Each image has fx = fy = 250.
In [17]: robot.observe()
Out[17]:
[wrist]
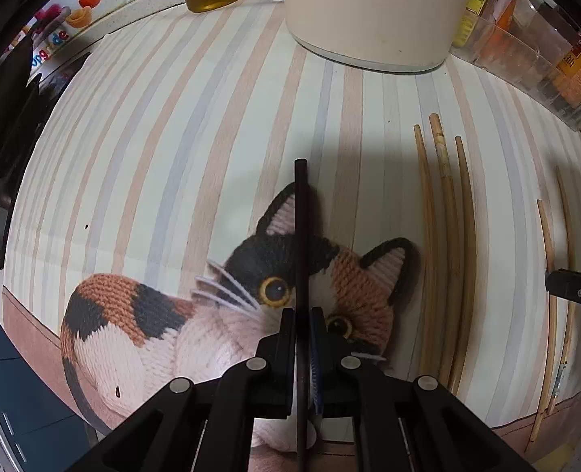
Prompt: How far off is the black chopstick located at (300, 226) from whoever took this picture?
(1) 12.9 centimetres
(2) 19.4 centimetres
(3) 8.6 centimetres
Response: 1

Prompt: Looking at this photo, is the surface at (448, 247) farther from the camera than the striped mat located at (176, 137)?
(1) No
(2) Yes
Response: 1

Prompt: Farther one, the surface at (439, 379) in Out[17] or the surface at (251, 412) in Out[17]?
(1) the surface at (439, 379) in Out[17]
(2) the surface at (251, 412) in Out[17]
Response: 1

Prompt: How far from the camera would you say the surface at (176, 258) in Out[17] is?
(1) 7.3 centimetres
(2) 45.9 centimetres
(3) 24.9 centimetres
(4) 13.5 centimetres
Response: 4

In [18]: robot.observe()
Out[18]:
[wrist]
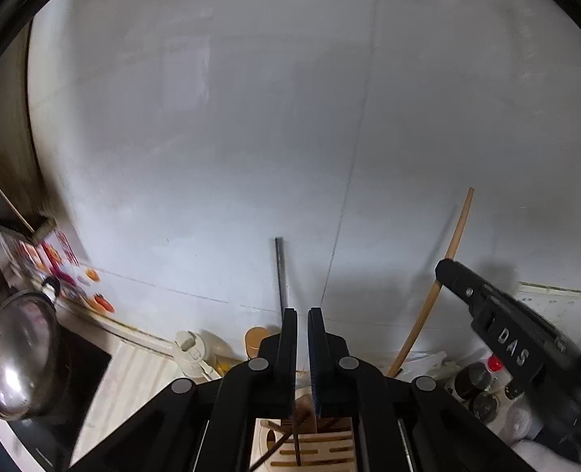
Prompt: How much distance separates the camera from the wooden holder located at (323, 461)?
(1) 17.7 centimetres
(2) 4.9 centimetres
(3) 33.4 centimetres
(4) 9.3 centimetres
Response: 1

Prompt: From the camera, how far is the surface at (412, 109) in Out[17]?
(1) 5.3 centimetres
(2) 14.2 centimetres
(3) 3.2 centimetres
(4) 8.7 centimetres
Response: 2

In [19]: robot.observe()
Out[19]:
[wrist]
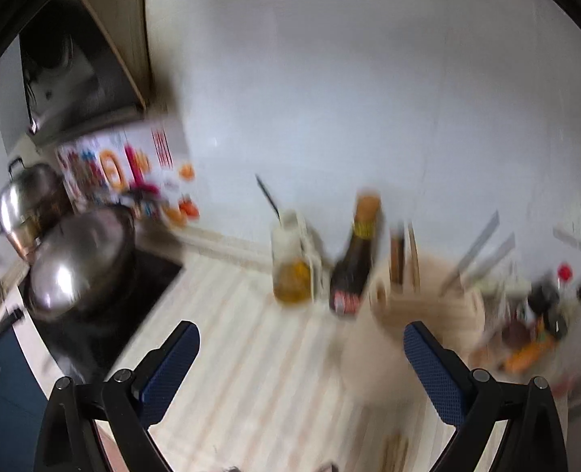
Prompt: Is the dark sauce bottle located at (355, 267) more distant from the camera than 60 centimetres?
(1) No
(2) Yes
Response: 1

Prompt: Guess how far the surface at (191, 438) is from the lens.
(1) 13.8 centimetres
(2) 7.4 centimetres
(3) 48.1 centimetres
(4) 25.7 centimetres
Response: 4

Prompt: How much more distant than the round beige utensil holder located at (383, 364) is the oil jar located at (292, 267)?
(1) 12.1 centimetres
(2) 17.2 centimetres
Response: 2

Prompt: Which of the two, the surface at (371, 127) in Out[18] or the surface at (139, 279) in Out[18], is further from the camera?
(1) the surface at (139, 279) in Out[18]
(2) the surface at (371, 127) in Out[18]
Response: 1

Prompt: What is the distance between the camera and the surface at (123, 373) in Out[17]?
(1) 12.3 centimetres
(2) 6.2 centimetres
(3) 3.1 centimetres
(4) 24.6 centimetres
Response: 1

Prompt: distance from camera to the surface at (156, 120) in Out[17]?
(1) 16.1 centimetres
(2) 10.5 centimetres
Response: 1

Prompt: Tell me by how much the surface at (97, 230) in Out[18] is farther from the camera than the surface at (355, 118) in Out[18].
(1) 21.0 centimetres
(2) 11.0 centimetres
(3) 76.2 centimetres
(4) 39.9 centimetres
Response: 2

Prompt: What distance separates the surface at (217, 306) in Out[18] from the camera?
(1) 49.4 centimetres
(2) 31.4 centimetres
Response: 2

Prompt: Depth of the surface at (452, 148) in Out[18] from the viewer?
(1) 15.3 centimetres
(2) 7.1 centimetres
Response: 1

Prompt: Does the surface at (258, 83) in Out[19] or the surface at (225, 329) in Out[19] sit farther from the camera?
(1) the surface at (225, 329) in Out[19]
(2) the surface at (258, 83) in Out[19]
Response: 1

